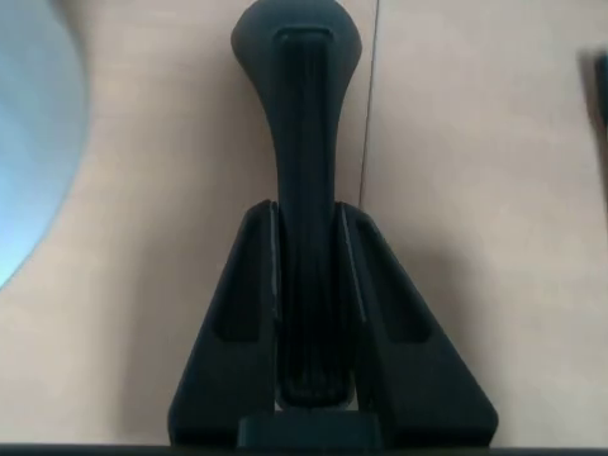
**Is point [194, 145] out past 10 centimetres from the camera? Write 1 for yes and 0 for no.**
1

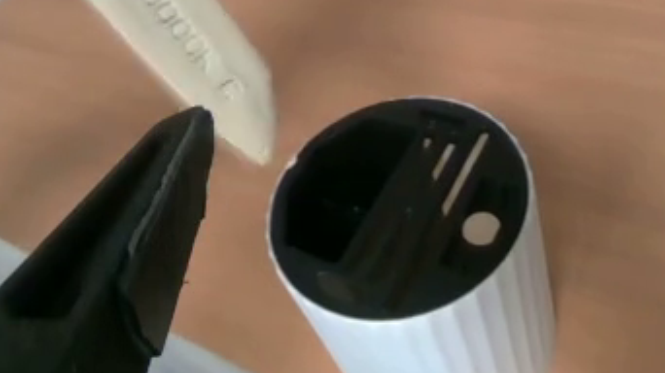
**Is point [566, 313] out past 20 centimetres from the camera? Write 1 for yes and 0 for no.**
1

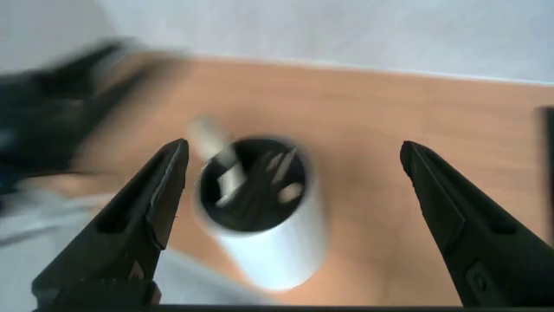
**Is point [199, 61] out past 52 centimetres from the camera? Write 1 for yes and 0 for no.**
1

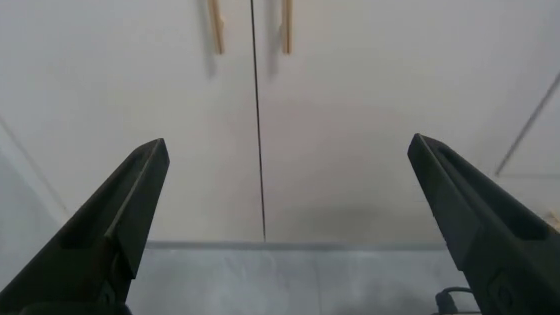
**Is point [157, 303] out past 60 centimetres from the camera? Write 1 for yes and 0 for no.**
1

